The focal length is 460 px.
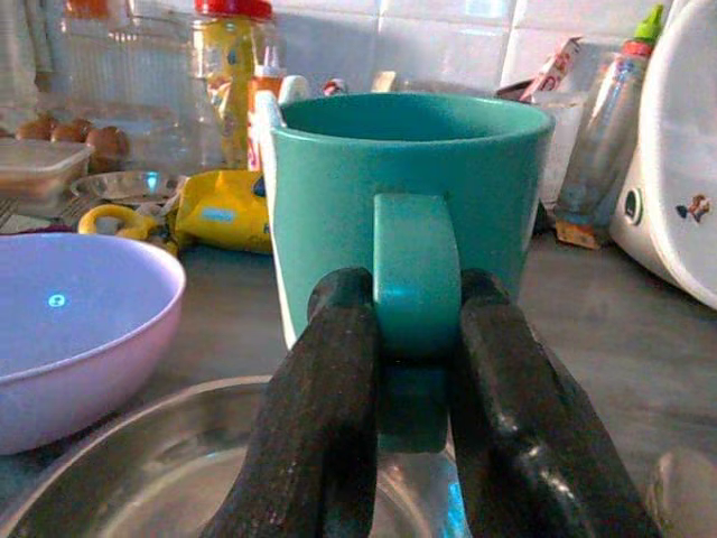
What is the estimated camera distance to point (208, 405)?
7.72 inches

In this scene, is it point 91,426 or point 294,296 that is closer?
point 294,296

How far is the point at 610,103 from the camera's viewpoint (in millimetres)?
524

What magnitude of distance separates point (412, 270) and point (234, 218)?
0.317 m

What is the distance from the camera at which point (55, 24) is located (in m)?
0.669

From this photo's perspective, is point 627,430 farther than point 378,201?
Yes

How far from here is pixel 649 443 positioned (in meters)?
0.229

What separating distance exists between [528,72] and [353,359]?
0.618m

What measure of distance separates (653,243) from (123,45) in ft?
2.331

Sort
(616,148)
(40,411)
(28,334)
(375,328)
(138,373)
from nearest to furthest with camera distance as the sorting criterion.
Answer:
(375,328) < (40,411) < (138,373) < (28,334) < (616,148)

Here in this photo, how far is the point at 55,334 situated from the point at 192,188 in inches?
7.06

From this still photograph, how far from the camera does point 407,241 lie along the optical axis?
8.2 centimetres

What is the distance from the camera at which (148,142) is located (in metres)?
0.656

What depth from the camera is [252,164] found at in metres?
0.518

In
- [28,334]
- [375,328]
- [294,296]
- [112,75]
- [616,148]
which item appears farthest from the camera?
[112,75]

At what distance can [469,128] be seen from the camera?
0.569ft

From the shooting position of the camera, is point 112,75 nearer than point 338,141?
No

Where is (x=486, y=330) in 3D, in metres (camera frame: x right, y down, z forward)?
(0.019, 0.011, 0.069)

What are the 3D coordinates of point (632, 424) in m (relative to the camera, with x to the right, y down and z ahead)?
(0.148, 0.088, 0.243)

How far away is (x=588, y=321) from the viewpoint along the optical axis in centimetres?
35.2

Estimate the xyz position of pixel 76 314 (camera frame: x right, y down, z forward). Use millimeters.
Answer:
(-153, 29, 246)

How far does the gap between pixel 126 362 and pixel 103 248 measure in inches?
4.03

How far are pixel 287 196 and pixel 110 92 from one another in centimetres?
70.7
